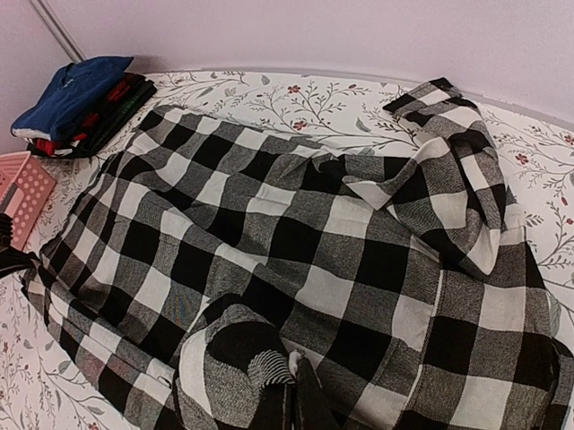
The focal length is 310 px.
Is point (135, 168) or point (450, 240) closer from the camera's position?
point (450, 240)

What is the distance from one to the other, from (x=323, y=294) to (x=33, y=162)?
51.5 centimetres

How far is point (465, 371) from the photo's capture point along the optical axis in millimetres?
175

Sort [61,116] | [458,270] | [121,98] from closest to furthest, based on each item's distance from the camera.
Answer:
1. [458,270]
2. [61,116]
3. [121,98]

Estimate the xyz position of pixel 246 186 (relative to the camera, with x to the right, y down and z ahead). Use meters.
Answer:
(-0.043, -0.027, 0.308)

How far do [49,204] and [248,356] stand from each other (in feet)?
1.73

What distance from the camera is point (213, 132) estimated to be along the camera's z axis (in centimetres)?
35.8

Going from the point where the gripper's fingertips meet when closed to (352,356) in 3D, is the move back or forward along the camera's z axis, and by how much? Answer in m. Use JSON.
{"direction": "forward", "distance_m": 0.110}

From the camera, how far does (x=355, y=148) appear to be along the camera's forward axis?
0.32m

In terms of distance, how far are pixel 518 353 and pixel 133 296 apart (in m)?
0.35

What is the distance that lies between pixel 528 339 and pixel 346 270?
16.1cm

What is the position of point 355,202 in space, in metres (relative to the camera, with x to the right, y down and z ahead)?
(0.061, -0.009, 0.275)

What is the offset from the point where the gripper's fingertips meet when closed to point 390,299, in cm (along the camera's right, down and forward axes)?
(7.9, 1.6, 13.3)

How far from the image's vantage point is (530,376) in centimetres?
14.9

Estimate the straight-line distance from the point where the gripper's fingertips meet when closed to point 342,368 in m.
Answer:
0.13

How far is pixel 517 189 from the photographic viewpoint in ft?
0.80

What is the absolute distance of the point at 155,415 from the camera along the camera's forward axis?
0.20 metres

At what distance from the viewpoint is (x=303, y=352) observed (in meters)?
0.21

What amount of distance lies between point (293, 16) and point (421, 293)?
1.210 ft

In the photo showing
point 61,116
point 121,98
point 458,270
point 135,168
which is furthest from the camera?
point 121,98

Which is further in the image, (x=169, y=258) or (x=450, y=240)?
(x=169, y=258)

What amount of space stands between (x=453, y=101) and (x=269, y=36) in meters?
0.27

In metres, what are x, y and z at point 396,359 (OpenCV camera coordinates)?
(0.079, 0.108, 0.198)

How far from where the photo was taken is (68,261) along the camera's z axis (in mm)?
330

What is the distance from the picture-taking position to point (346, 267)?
0.25 meters

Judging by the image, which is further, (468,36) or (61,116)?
(61,116)

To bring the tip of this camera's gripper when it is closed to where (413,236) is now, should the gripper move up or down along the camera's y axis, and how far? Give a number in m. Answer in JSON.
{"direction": "up", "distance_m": 0.033}
